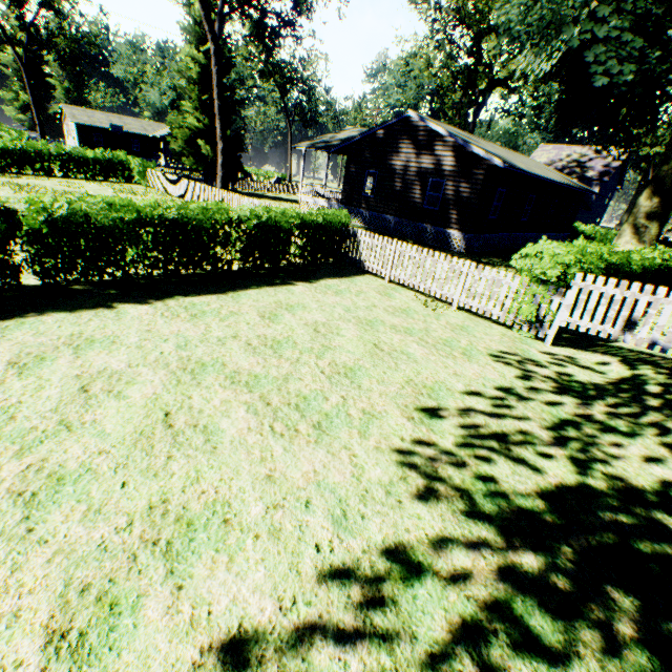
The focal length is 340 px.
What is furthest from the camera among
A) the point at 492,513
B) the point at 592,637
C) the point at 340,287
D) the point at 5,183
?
the point at 5,183

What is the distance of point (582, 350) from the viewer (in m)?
7.98

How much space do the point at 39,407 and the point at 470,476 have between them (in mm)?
5243

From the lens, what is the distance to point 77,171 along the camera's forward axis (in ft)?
83.5

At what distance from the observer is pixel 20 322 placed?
5.73m

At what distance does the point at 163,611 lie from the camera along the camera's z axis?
2.43 meters

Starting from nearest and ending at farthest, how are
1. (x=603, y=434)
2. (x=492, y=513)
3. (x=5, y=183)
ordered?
(x=492, y=513) → (x=603, y=434) → (x=5, y=183)

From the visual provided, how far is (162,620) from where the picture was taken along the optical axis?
2389 millimetres

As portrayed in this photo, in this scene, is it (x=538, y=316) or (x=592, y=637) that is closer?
(x=592, y=637)

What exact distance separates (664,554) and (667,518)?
65cm

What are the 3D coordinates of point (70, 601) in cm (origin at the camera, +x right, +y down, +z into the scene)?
(-190, 190, 241)

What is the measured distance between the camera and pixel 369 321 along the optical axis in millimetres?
7922

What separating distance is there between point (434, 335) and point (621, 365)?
12.8ft

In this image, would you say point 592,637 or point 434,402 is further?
point 434,402

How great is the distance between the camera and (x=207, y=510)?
125 inches

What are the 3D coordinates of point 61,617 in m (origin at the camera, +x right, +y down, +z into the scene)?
(-1.90, 1.95, 2.32)

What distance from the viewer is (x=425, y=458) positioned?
418 cm

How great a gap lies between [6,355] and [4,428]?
5.87 ft

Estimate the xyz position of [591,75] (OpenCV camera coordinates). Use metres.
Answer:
(13.86, -14.15, 18.22)

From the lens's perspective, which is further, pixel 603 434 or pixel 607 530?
pixel 603 434

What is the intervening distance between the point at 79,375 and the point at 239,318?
9.85 feet

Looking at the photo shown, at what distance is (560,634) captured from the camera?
2648mm

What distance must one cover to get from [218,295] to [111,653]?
6783 millimetres
